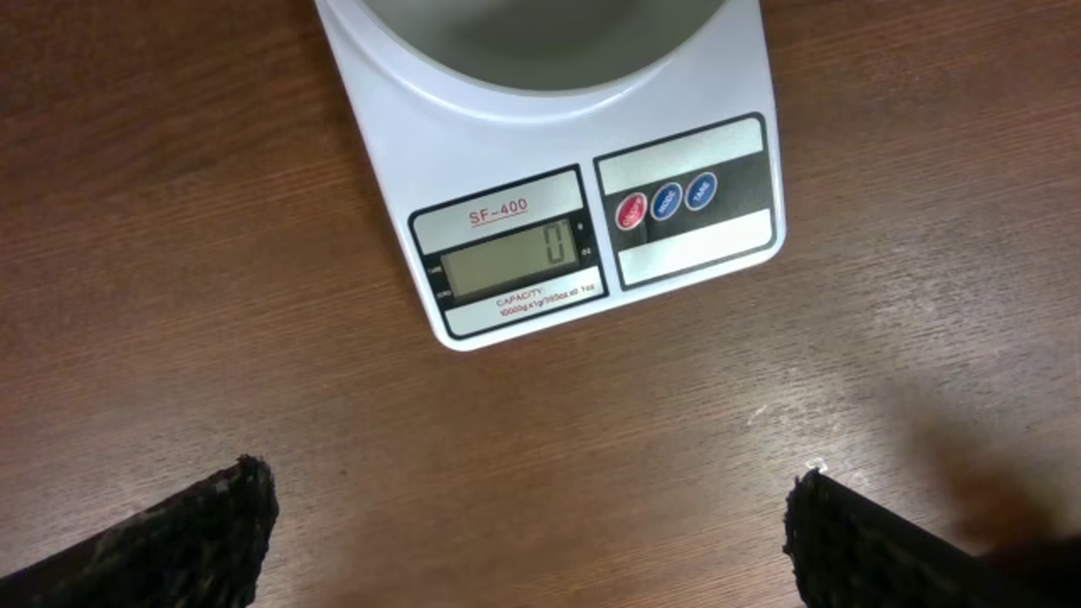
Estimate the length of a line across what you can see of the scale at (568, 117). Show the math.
Physical size: about 15.2 cm
Edge pixels: (379, 179), (769, 68)
Size in the image = sqrt((769 - 379)^2 + (179 - 68)^2) = 405 px
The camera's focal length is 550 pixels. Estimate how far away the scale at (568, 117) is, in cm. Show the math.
Depth = focal length * physical size / size in the image = 550 * 15.2 / 405 = 20.6 cm
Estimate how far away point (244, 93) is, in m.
0.212
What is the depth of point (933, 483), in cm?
28.8
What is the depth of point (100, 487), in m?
0.245
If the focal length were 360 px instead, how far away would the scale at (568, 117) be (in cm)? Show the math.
Depth = focal length * physical size / size in the image = 360 * 15.2 / 405 = 13.5 cm
